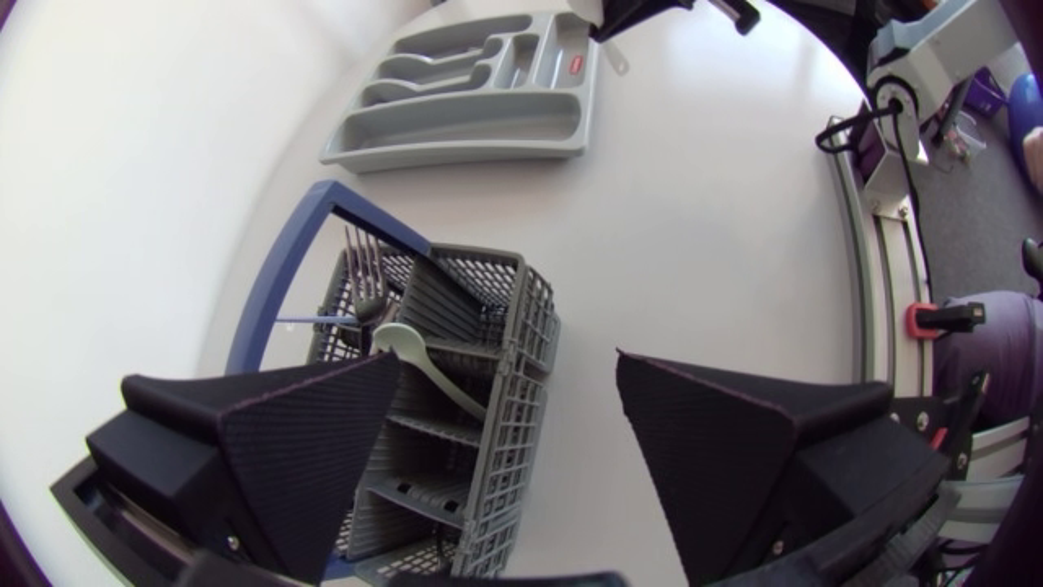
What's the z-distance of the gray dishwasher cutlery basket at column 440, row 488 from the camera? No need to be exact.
Approx. 21 centimeters
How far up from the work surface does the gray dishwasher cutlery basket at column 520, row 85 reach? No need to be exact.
Approx. 6 centimeters
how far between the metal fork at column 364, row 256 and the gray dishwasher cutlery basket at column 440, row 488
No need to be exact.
Approx. 16 centimeters
